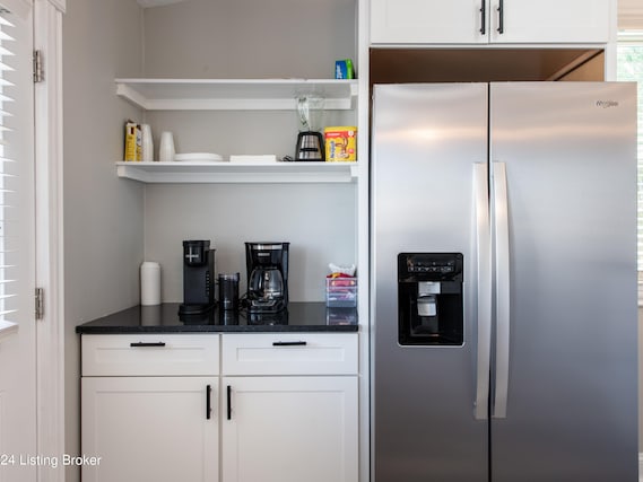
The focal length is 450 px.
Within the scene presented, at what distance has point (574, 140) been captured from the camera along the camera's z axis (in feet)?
5.14

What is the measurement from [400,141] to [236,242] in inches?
43.9

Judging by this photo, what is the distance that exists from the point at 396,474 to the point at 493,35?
67.2 inches

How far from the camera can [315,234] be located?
2.36 m

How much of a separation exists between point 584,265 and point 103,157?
76.1 inches

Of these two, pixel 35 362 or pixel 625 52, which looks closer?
pixel 35 362

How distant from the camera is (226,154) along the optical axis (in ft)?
7.76

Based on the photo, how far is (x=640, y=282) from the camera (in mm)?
2197

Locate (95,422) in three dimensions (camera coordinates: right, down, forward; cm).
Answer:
(-87, 70, 177)

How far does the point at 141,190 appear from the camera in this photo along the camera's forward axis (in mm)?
2353

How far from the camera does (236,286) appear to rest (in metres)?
2.17

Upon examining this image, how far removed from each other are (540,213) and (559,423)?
2.46 ft

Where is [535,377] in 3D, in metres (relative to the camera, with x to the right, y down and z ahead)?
(0.76, 0.48, 1.58)

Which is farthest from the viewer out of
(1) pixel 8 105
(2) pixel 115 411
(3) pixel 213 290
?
(3) pixel 213 290

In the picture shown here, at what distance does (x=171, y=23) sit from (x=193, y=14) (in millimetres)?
125

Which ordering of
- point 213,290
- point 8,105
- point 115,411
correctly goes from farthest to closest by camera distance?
point 213,290 > point 115,411 > point 8,105

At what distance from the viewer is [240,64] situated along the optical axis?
7.74 ft

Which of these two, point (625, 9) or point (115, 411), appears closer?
point (115, 411)

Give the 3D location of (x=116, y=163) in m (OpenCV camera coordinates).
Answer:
(-0.91, -0.35, 2.05)

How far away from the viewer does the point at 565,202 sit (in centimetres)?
157

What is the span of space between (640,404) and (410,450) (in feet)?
4.67

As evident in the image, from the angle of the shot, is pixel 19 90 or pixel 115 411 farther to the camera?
pixel 115 411

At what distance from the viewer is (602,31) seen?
174 cm
